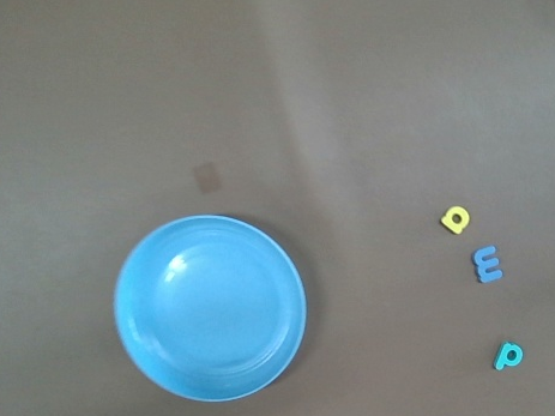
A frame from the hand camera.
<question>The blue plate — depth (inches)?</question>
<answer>Around 19.8 in.</answer>
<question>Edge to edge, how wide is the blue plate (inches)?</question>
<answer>Around 7.9 in.</answer>
